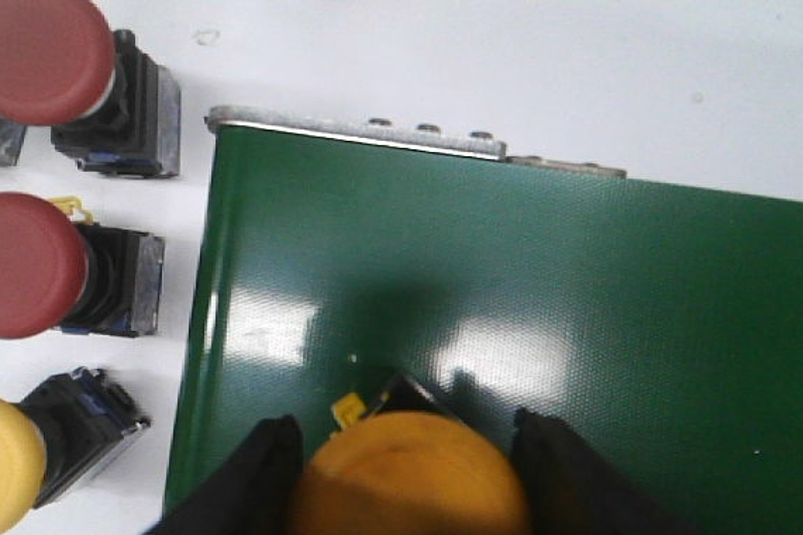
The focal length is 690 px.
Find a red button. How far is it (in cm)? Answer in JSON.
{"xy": [19, 254], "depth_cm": 17.8}
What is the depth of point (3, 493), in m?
0.177
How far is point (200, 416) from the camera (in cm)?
18.5
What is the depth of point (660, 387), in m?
0.185
